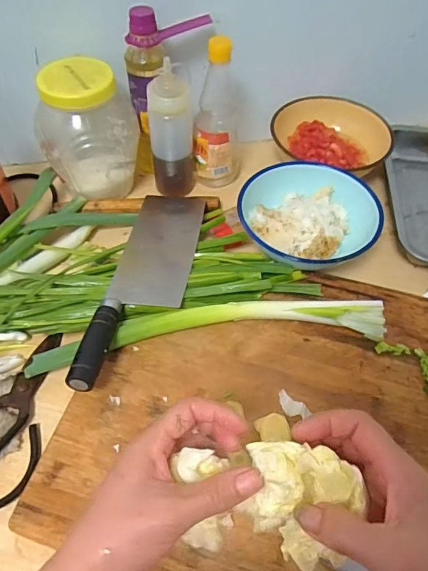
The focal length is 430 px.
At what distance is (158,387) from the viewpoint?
1.469 ft

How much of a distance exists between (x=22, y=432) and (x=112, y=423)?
0.096m

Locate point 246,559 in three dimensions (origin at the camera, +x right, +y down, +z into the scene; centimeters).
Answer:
(2.7, 22.8, 35.7)

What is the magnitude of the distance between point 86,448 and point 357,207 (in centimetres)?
42.3

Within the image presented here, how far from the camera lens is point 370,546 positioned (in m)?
0.214

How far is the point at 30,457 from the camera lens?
42.4cm

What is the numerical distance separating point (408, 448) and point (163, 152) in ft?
1.480

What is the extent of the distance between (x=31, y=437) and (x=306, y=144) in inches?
20.72

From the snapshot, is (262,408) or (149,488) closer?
(149,488)

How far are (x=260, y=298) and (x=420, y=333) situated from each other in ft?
0.606

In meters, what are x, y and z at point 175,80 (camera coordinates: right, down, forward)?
(-0.046, -0.245, 0.515)

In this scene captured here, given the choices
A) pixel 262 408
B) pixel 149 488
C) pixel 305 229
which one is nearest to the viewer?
pixel 149 488

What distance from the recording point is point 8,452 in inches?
16.66

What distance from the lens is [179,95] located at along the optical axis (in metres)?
0.526

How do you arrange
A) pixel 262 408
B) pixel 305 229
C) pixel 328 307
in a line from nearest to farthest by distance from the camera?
pixel 262 408, pixel 328 307, pixel 305 229

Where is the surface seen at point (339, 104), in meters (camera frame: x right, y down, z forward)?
(0.189, -0.273, 0.646)

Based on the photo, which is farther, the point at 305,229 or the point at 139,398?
the point at 305,229

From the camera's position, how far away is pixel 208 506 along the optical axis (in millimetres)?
252

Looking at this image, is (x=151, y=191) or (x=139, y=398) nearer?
(x=139, y=398)

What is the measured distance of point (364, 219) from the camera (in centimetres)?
54.1

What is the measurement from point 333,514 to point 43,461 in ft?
0.930

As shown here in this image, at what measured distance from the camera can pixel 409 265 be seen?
22.54 inches

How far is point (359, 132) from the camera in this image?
2.119 ft
